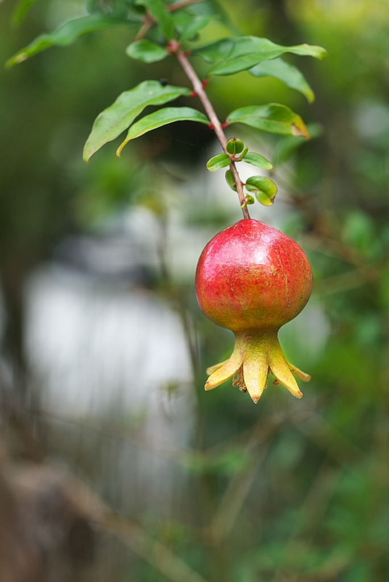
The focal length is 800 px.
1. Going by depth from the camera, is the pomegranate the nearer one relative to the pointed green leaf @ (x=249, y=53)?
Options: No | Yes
Yes
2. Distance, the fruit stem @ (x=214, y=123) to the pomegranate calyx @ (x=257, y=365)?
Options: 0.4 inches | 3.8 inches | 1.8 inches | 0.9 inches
3.8 inches
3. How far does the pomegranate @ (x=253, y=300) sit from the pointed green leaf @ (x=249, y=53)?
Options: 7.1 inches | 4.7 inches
4.7 inches
